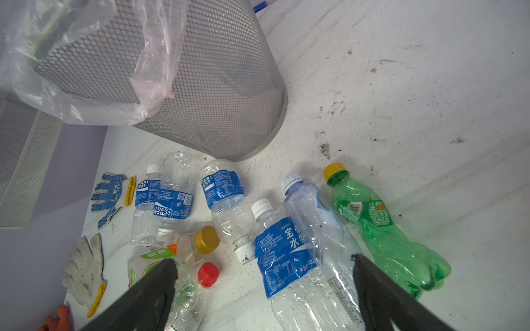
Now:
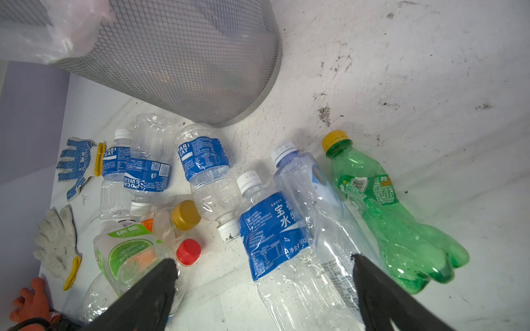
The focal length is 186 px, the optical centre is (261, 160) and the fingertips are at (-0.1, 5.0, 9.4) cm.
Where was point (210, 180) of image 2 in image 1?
[228, 208]
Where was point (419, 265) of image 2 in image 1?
[408, 276]
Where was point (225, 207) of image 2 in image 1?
[241, 232]
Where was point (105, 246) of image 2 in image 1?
[139, 266]
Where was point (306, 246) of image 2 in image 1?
[314, 267]
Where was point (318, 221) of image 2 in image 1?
[322, 242]
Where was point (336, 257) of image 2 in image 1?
[340, 275]
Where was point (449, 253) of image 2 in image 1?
[432, 265]
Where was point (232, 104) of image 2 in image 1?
[246, 142]
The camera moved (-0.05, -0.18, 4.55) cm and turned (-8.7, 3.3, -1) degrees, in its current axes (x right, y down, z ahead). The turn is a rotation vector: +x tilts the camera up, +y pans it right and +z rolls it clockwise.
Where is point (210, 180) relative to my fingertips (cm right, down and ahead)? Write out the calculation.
Same point in image 1: (228, 208)
Lens distortion: small
With the camera's turn undone = (228, 208) rotated by (8.7, -3.3, 1) degrees = (217, 179)
Parallax in x = 217 - 210 = 7 px, too small to triangulate
Depth ~ 24.7 cm
Right of the camera = (x - centre x) * depth / focal length = (210 - 261) * 24.7 / 186 = -6.8 cm
Down from the camera = (y - centre y) * depth / focal length = (180 - 160) * 24.7 / 186 = 2.7 cm
Offset = (right, down, depth) - fingertips = (-6.8, 2.7, 24.7) - (-0.1, 5.0, 9.4) = (-6.7, -2.3, 15.3) cm
Is that point where the fingertips would close? no
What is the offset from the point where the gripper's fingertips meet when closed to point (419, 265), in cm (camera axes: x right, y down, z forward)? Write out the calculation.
Same point in image 1: (408, 276)
Lens distortion: small
With the camera's turn undone = (408, 276) rotated by (8.7, -3.3, 1) degrees = (380, 238)
Parallax in x = 380 - 419 = -39 px
Pixels from centre = 380 - 261 = 119 px
Depth = (focal length * move right - pixels from centre * move ahead) / parallax = (186 * (-0.05) - 119 * 4.55) / (-39) = (-9.3 - 541.45) / (-39) = -550.75 / (-39) = 14.1 cm
Right of the camera ~ 11.9 cm
Down from the camera ~ 7.5 cm
Offset = (right, down, depth) - fingertips = (11.9, 7.5, 14.1) - (-0.1, 5.0, 9.4) = (12.0, 2.5, 4.7) cm
Is that point where the fingertips would close? no
